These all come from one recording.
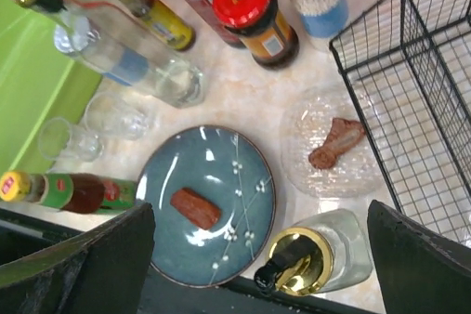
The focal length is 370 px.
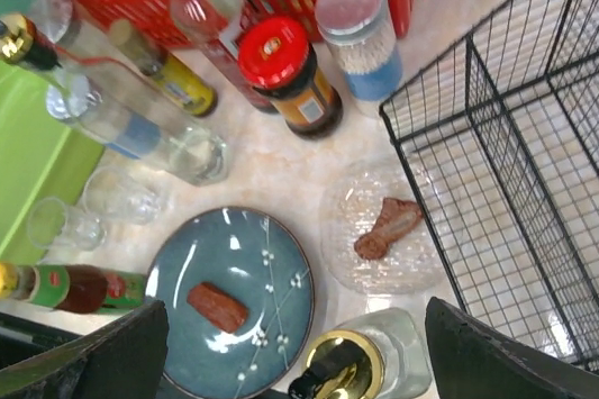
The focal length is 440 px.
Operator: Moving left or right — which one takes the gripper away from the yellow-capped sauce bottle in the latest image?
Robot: Right.
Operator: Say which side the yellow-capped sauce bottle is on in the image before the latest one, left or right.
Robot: Left.
